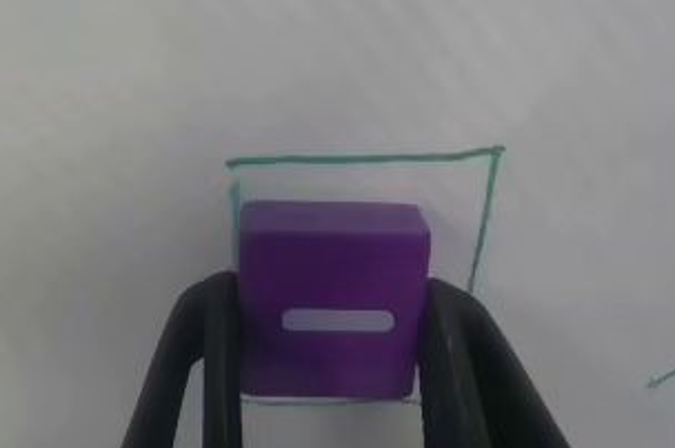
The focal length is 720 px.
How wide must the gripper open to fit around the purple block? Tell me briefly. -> About 2.8 cm across.
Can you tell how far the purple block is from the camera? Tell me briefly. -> Maybe 10.8 cm.
